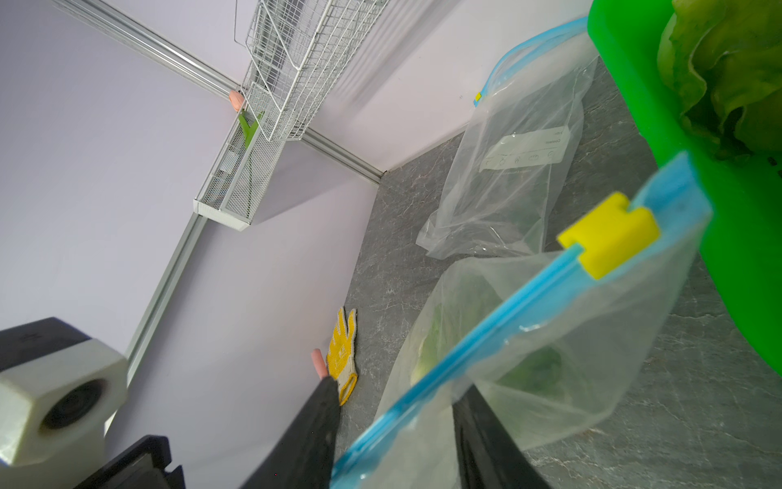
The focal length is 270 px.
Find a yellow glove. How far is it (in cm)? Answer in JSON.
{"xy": [340, 360], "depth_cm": 61.3}
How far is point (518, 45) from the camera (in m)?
0.403
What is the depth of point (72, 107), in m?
0.547
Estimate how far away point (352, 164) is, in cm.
82.5
